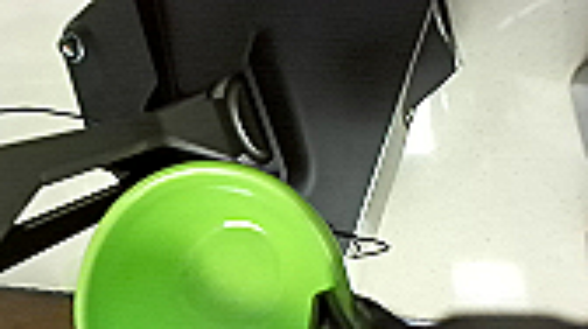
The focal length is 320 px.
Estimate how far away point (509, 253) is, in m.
0.677
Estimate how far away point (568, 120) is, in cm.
58.1
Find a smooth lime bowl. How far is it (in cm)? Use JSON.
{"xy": [211, 257], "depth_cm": 17.9}
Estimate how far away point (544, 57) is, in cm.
56.7
